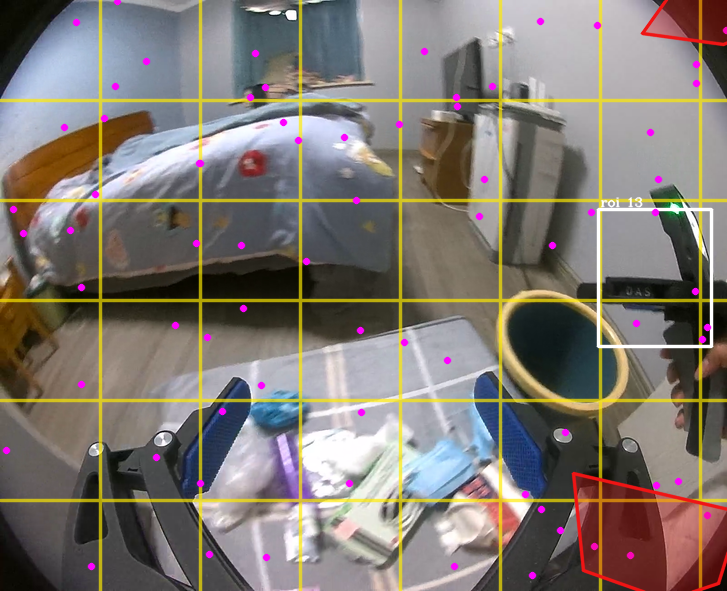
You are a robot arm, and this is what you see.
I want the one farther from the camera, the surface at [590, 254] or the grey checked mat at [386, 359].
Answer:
The surface at [590, 254]
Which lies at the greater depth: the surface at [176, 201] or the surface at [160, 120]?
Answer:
The surface at [160, 120]
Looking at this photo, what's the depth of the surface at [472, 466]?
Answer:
243 mm
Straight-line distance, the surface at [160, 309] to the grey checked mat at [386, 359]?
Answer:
941 mm
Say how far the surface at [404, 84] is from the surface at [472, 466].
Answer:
3244 mm
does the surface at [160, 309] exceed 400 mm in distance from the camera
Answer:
Yes
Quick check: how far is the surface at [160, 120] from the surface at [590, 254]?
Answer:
3697 mm
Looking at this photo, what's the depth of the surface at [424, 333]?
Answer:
437 mm
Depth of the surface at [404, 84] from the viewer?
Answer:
2317 mm
